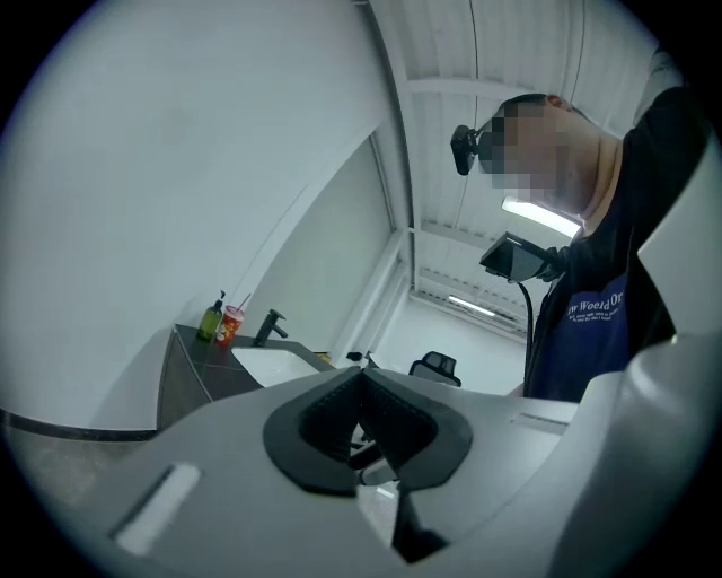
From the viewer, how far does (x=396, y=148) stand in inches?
48.16

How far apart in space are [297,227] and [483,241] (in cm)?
225.5

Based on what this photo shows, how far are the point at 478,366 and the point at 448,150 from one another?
13.752ft

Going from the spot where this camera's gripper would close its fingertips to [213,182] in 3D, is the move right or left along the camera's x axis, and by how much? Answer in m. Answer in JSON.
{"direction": "left", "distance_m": 0.485}

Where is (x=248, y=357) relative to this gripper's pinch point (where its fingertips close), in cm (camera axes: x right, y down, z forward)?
(-41.4, 21.7, 44.4)

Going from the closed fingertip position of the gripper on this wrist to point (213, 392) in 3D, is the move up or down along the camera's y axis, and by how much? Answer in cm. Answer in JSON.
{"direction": "down", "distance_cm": 19.7}

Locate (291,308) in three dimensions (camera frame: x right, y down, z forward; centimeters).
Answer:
(-47.2, 16.8, 119.2)

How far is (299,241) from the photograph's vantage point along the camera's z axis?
3.385ft

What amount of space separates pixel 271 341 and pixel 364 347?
92.79 inches

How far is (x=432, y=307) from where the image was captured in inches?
156.44

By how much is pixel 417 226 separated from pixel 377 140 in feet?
4.24

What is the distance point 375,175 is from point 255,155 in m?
1.26

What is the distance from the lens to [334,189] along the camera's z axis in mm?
1112

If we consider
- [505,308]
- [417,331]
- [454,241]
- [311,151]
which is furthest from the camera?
[417,331]

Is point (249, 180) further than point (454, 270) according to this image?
No

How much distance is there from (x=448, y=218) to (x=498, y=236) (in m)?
0.70

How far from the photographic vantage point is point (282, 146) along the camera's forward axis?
562 millimetres

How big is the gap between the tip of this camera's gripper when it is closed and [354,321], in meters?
2.07

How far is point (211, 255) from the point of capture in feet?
1.67

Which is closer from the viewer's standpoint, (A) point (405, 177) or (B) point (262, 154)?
(B) point (262, 154)

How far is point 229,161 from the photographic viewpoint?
42.8 centimetres

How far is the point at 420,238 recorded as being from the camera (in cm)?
251.9

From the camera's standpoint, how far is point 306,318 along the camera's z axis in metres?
1.39

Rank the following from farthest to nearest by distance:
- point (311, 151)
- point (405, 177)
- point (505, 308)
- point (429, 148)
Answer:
point (505, 308), point (405, 177), point (429, 148), point (311, 151)

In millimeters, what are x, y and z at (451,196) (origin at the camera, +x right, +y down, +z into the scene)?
(1096, -1023, 1685)

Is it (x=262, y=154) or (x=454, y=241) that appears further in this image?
(x=454, y=241)

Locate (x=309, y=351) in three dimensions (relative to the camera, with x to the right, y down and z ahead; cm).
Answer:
(-29.8, 42.1, 102.6)
